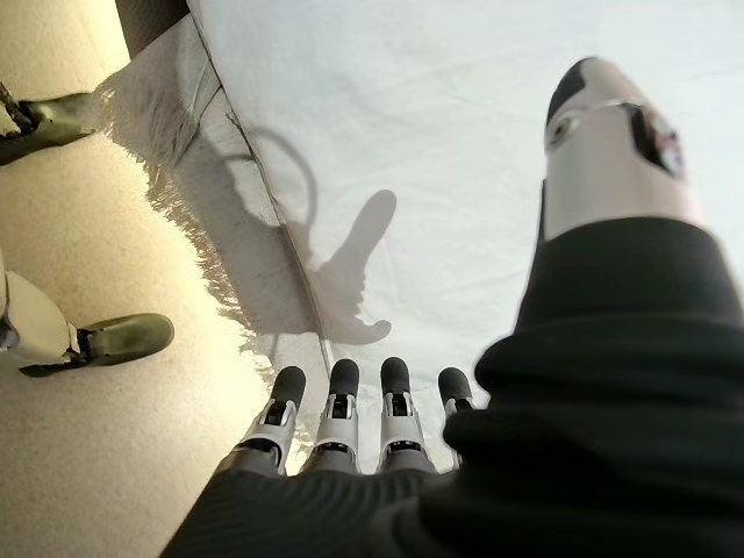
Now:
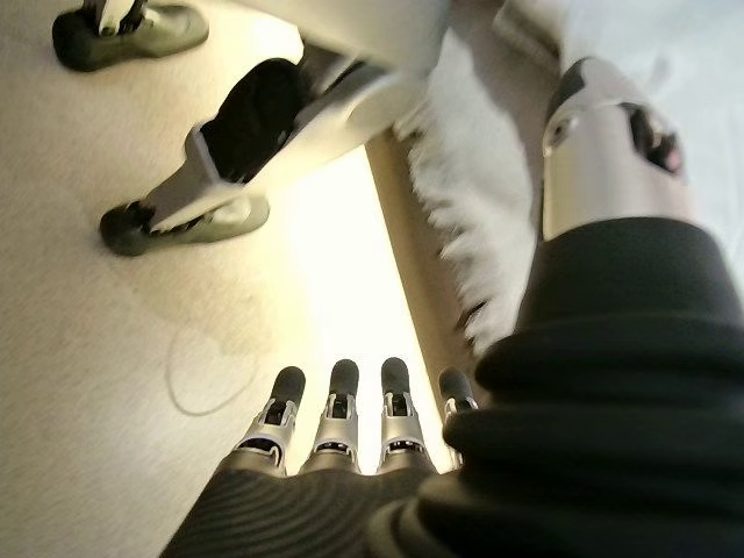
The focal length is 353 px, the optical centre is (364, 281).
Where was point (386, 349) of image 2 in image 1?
hidden
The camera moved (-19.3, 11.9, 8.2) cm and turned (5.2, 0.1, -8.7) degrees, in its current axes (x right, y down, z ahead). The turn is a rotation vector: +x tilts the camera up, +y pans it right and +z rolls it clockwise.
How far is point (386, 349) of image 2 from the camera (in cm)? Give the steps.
Match in image 1: hidden, so can't triangulate
Depth ≈ 43.8 cm
